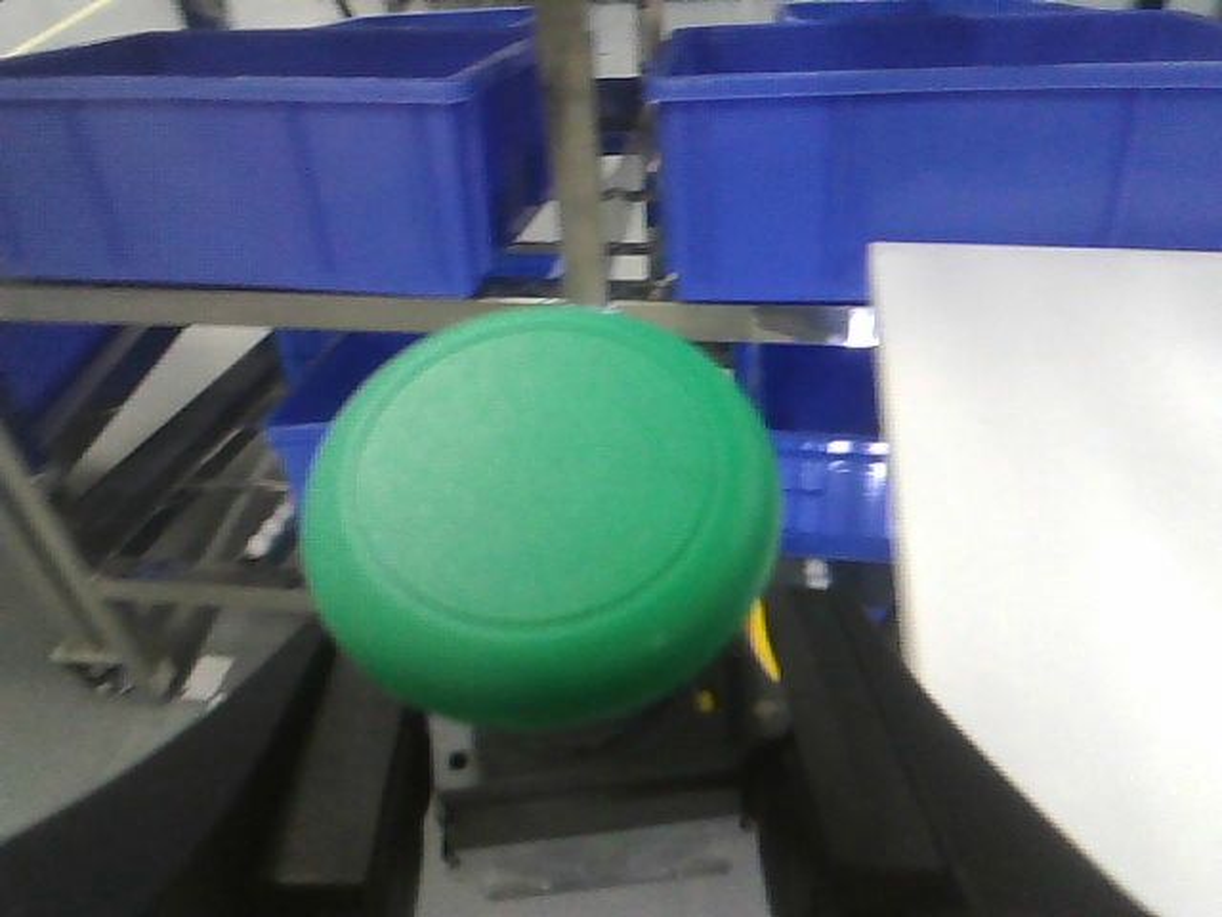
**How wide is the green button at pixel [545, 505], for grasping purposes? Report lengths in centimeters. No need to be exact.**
4

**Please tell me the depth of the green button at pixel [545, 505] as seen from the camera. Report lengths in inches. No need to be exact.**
3

